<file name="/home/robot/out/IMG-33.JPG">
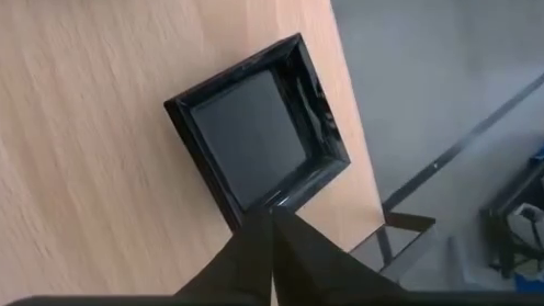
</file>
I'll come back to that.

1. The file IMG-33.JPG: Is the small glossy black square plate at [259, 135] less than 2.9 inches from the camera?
No.
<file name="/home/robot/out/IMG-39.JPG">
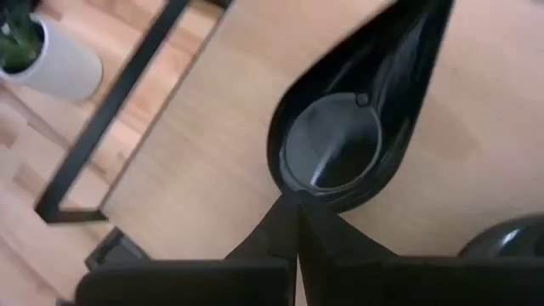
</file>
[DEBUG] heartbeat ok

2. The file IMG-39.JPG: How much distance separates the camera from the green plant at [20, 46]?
11.4 inches.
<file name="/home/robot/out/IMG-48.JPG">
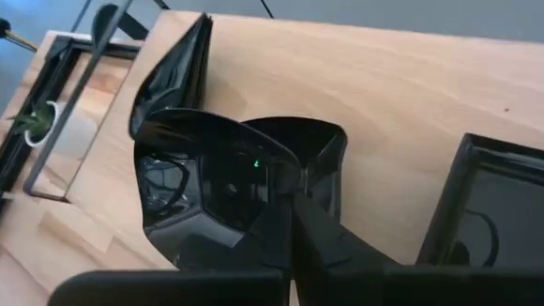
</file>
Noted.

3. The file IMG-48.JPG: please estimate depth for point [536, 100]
5.7 inches.
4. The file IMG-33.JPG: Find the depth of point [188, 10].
5.7 inches.
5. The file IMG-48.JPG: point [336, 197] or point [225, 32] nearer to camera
Point [336, 197].
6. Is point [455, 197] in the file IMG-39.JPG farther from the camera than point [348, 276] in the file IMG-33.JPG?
Yes.
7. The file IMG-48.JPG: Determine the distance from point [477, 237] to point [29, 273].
23.8 inches.
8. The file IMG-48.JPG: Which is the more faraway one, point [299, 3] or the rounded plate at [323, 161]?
Point [299, 3].
